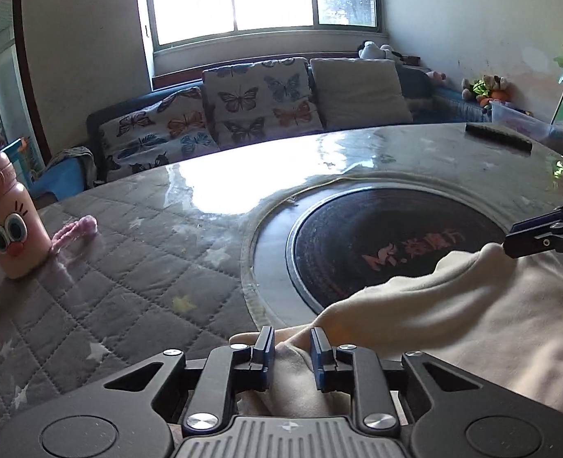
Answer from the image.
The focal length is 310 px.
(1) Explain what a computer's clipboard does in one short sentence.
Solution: It temporarily holds copied or cut data so it can be pasted elsewhere.
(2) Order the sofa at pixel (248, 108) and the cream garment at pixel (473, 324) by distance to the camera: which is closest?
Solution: Between the sofa at pixel (248, 108) and the cream garment at pixel (473, 324), the one closer to the camera is the cream garment.
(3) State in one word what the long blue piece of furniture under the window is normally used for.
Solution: Sitting
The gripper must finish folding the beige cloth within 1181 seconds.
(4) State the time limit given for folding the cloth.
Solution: 1181 seconds
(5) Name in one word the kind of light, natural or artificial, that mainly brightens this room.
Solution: Natural
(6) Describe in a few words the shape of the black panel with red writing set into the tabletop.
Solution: Round, like a disc
